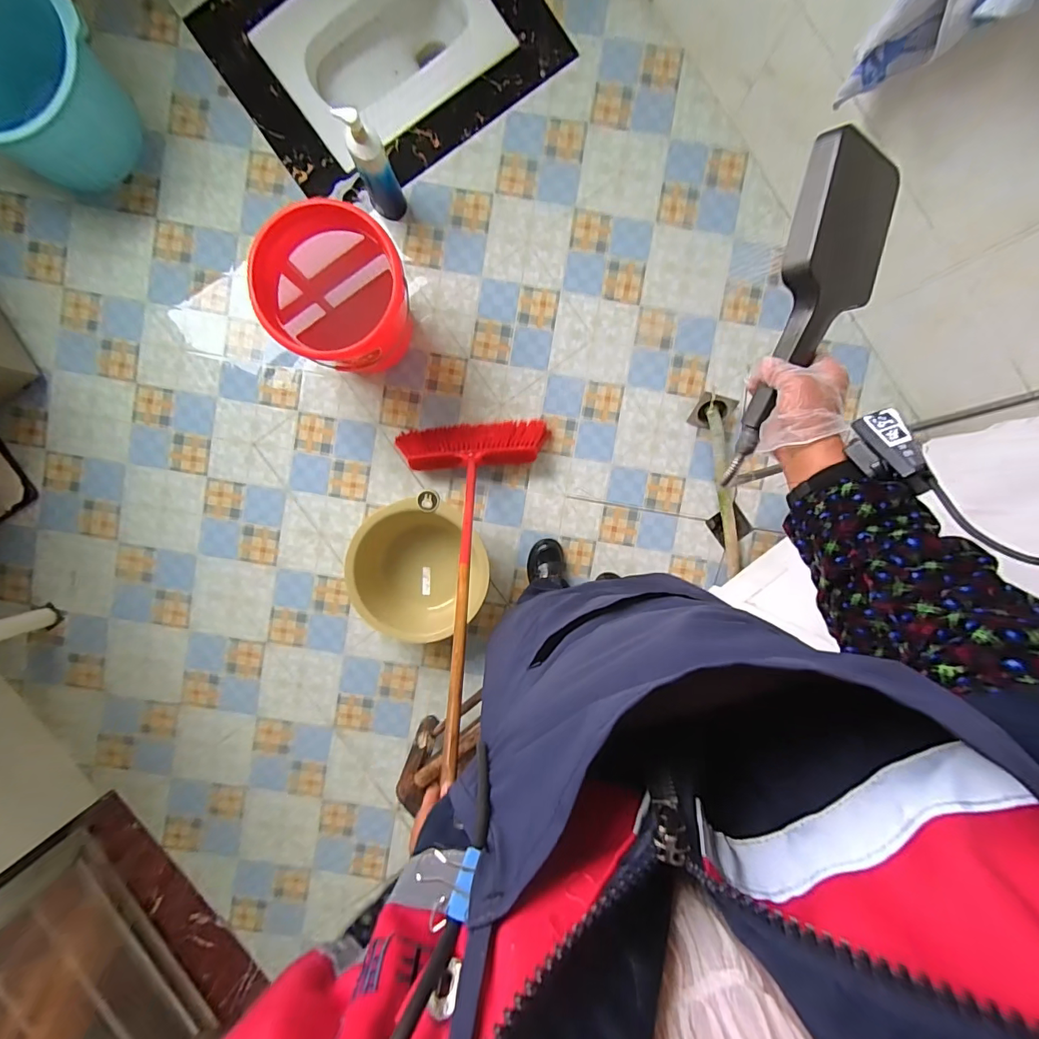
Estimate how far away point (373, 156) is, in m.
0.97
